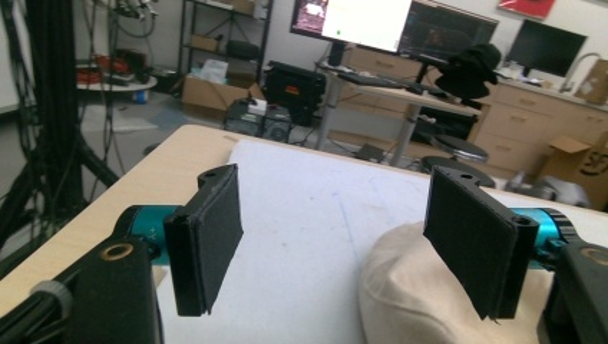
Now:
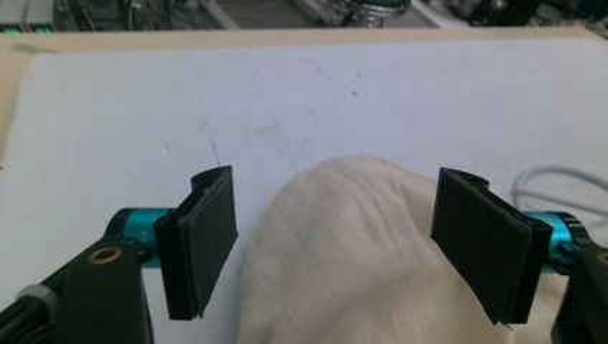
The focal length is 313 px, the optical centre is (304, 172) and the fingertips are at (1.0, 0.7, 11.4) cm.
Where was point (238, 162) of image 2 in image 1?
[356, 218]
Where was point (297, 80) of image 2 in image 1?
[401, 190]
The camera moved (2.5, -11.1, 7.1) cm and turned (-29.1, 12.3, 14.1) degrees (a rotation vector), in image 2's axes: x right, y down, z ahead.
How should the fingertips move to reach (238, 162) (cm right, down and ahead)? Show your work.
In image 1: (356, 218)
Lens distortion: small
Without the rotation = (356, 218) rotated by (29.1, -12.3, -14.1) degrees = (278, 48)
Shift in y = 48 − 162 = -114 px
Pixels from centre = 48 − 172 = -124 px
Depth = (focal length × move down − pixels from centre × move ahead) ÷ shift = (313 × (-11.1) − (-124) × 7.1) ÷ (-114) = (-3474.3 − (-880.4)) ÷ (-114) = -2593.9 ÷ (-114) = 22.8 cm
Right of the camera = (x − centre x) × depth ÷ focal length = (238 − 304) × 22.8 ÷ 313 = -4.8 cm
Down from the camera = (y − centre y) × depth ÷ focal length = (162 − 172) × 22.8 ÷ 313 = -0.7 cm
From the fingertips = (right, down, depth) − fingertips = (-4.8, -0.7, 22.8) − (1.0, 0.7, 11.4) = (-5.8, -1.4, 11.4) cm
If I closed now, would that point be between the fingertips? no
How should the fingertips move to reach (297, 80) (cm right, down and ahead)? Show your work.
In image 1: (401, 190)
Lens distortion: small
Without the rotation = (401, 190) rotated by (29.1, -12.3, -14.1) degrees = (318, 6)
Shift in y = 6 − 80 = -74 px
Pixels from centre = 6 − 172 = -166 px
Depth = (focal length × move down − pixels from centre × move ahead) ÷ shift = (313 × (-11.1) − (-166) × 7.1) ÷ (-74) = (-3474.3 − (-1178.6)) ÷ (-74) = -2295.7 ÷ (-74) = 31.0 cm
Right of the camera = (x − centre x) × depth ÷ focal length = (297 − 304) × 31.0 ÷ 313 = -0.7 cm
Down from the camera = (y − centre y) × depth ÷ focal length = (80 − 172) × 31.0 ÷ 313 = -9.1 cm
From the fingertips = (right, down, depth) − fingertips = (-0.7, -9.1, 31.0) − (1.0, 0.7, 11.4) = (-1.7, -9.8, 19.6) cm
If I closed now, would that point be between the fingertips? no
